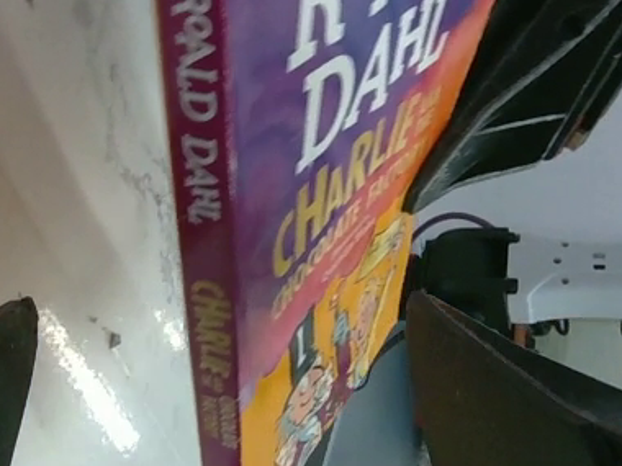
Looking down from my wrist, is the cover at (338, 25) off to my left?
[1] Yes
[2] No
[2] No
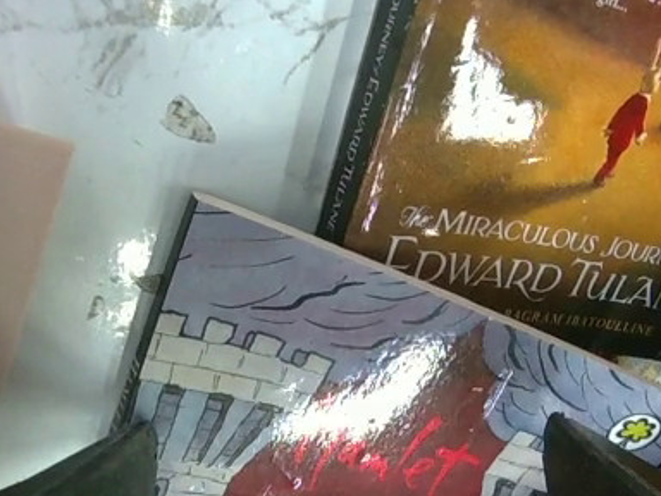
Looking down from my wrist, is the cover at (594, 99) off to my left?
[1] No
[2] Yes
[1] No
